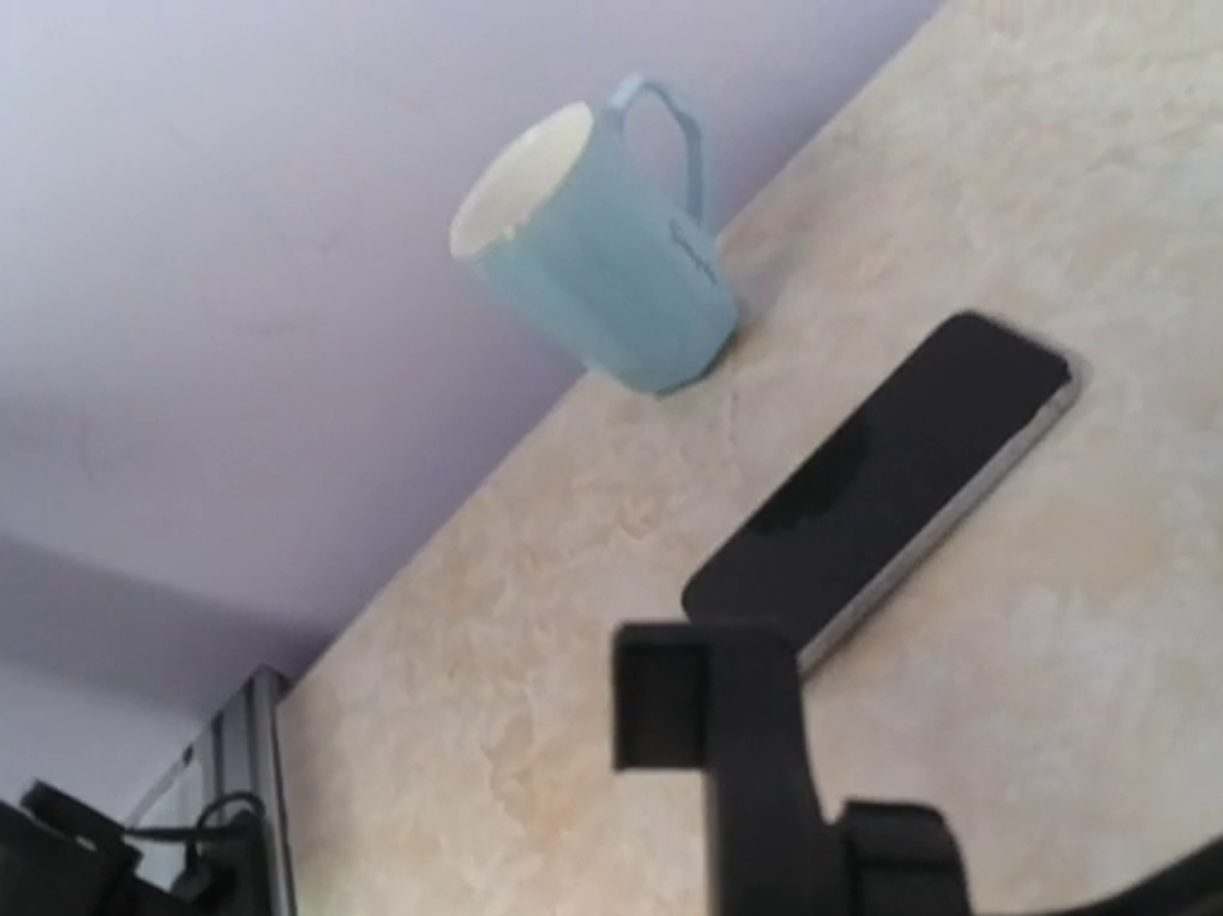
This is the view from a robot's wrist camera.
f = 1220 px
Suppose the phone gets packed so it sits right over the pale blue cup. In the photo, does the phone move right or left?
left

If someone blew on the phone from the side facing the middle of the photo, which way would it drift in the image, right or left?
right

